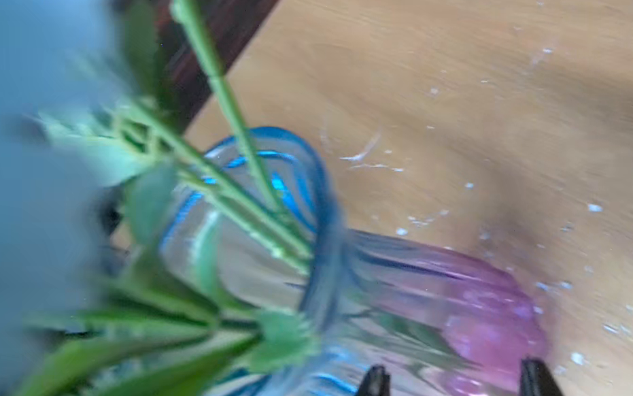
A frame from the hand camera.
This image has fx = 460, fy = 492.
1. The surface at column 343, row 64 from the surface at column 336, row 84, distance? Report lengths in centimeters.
approx. 2.6 centimeters
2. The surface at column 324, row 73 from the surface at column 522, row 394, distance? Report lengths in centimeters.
approx. 49.6 centimeters
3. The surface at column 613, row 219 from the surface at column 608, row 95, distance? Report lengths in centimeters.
approx. 9.3 centimeters
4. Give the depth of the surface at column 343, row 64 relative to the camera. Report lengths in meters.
approx. 0.529 meters
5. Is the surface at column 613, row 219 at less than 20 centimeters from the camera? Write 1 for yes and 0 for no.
0
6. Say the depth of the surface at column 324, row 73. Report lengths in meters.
approx. 0.548 meters
